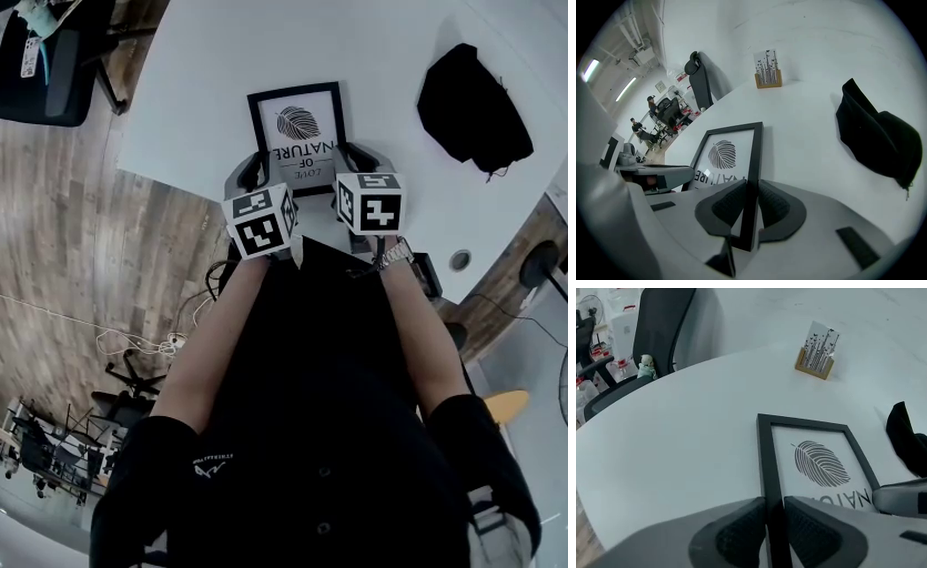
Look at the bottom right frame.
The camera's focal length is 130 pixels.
(1) Distance of the small wooden card holder located at [816, 352] from the lens, in centimeters? Use a full sentence.
Solution: The depth of the small wooden card holder located at [816, 352] is 33.2 centimeters.
(2) From where this photo was taken, how far away is the spot at pixel [823, 356], in centimeters? Use a full sentence.
Solution: The spot at pixel [823, 356] appears at a camera distance of 33.2 centimeters.
(3) how far between the spot at pixel [737, 467] and the small wooden card holder located at [816, 352]
Report lengths in centimeters. Use a full sentence.
Solution: The small wooden card holder located at [816, 352] lies at a distance from the spot at pixel [737, 467] of about 38.6 centimeters.
(4) Report the depth value at the spot at pixel [760, 361]. Report lengths in centimeters. Use a full sentence.
Solution: Looking through the camera, the spot at pixel [760, 361] is about 34.7 centimeters away.
(5) Estimate how far from the lens the spot at pixel [686, 450] is. Report lengths in centimeters. Use a full sentence.
Solution: The spot at pixel [686, 450] appears at a camera distance of 14.5 centimeters.
(6) How far away does the spot at pixel [785, 321] sit from the point where this was shot, in centimeters? Use a full sentence.
Solution: The image puts the spot at pixel [785, 321] at a depth of 39.3 centimeters.
(7) Quick one: depth of the spot at pixel [737, 467], in centimeters? Use a full sentence.
Solution: The spot at pixel [737, 467] has a depth from the camera of 14.0 centimeters.
(8) How far back from the lens is the spot at pixel [881, 463], in centimeters? Use a full sentence.
Solution: The spot at pixel [881, 463] appears at a camera distance of 16.9 centimeters.
